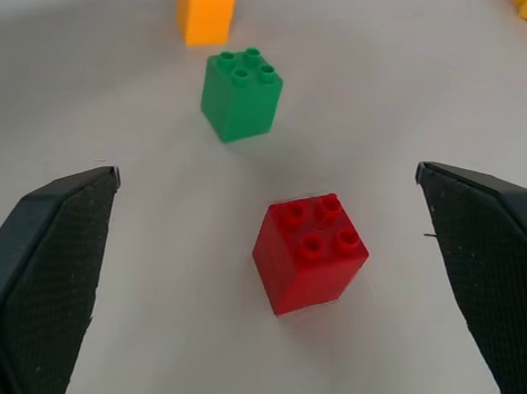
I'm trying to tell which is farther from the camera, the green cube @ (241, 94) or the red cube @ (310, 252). green cube
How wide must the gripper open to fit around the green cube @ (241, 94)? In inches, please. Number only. 2
